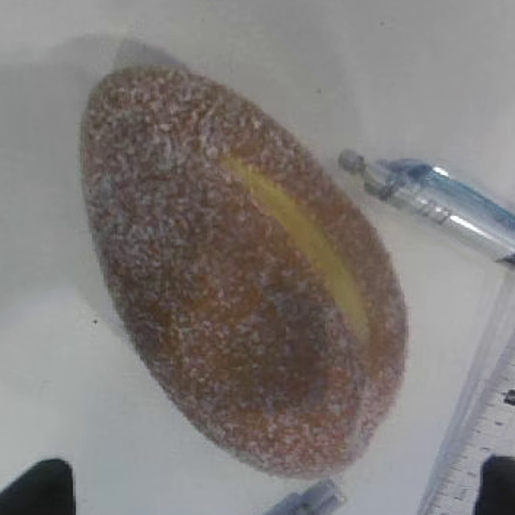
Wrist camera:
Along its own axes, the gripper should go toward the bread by 1 cm left and 3 cm up.
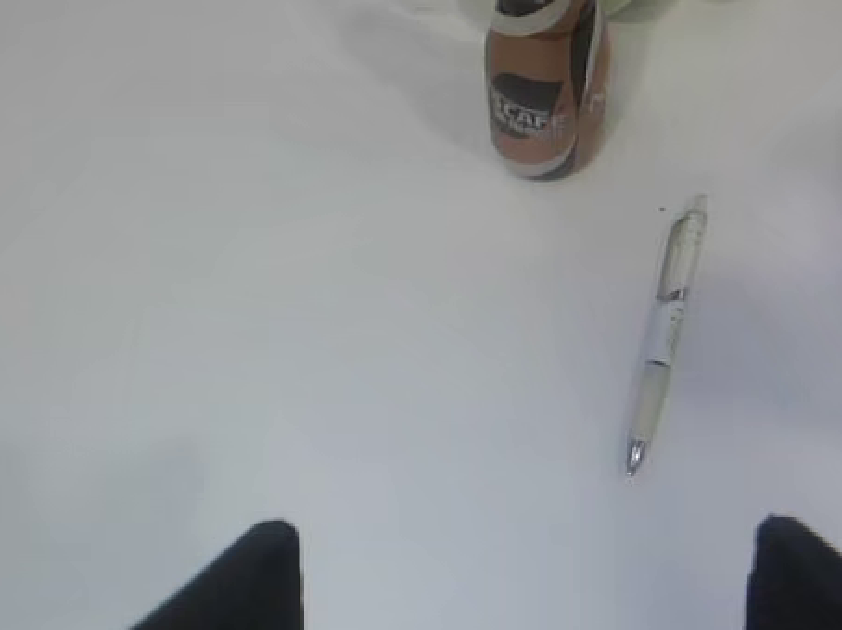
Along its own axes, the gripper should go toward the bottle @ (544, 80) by 1 cm right and 4 cm up.
